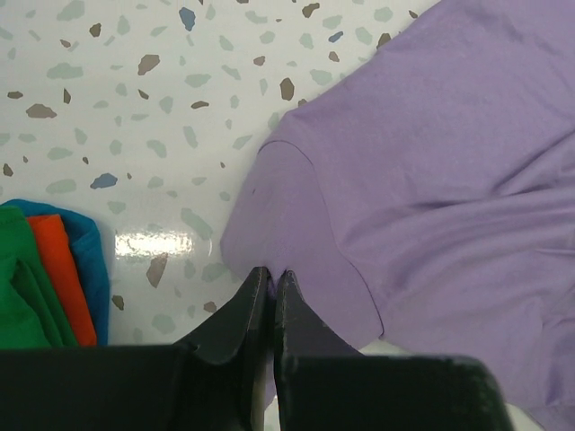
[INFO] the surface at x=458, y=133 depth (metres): 0.32
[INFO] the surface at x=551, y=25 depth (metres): 0.35
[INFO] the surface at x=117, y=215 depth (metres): 0.27
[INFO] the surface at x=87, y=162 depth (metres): 0.27
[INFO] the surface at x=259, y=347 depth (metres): 0.08
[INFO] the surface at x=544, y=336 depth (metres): 0.30
